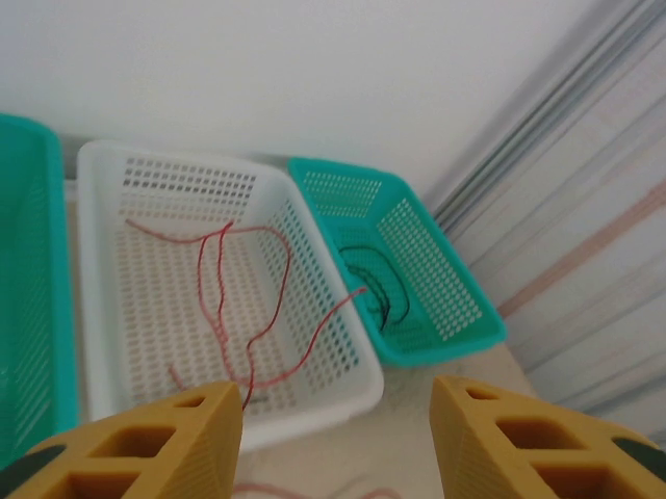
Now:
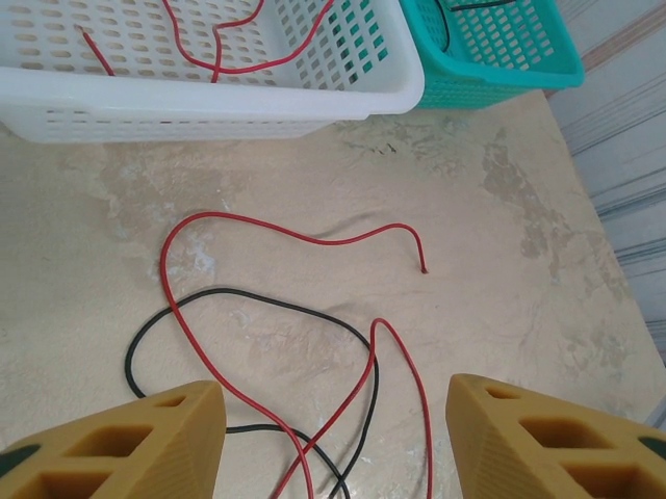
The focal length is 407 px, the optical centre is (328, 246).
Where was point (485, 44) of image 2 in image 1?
[435, 306]
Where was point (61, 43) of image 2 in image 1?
[156, 376]
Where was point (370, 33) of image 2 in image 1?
[347, 346]
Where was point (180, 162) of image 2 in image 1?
hidden
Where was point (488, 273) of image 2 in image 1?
out of view
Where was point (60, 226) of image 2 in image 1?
out of view
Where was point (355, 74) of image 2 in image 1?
[339, 371]
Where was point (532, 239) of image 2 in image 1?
hidden
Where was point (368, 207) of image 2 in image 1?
[359, 459]
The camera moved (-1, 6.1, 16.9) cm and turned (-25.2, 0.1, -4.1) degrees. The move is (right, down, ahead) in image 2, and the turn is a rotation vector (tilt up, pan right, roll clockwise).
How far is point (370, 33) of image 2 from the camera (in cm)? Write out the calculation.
Match in image 1: (347, 346)
Lens distortion: small
Corrected for the turn = (347, 346) rotated by (25.2, -0.1, 4.1) degrees = (345, 165)
Disparity in y = 165 - 33 = 132 px
Pixels from centre = 165 - 246 = -81 px
Depth = (focal length * move down - pixels from centre * move ahead) / disparity = (407 * 6.1 - (-81) * 16.9) / 132 = (2482.7 - (-1368.9)) / 132 = 3851.6 / 132 = 29.2 cm
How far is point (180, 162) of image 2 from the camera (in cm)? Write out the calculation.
Match in image 1: hidden, so can't triangulate
Depth ~ 27.4 cm
